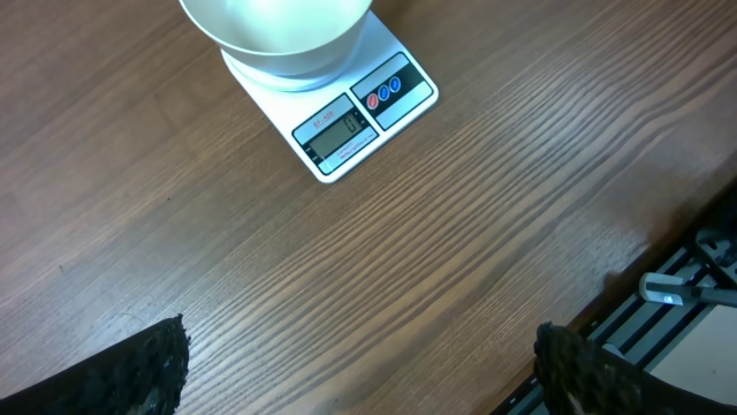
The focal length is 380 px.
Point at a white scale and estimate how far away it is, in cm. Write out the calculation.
Location: (336, 120)
Edges: (273, 123), (388, 30)
Span in the image = √((388 - 273)² + (123 - 30)²) = 148 px
Actual span ≈ 15.0 cm
Depth = focal length · actual span / span in the image = 380 · 15.0 / 148 = 38.5 cm
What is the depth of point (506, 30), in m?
0.409
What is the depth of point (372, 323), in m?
0.353
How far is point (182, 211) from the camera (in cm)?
36.3
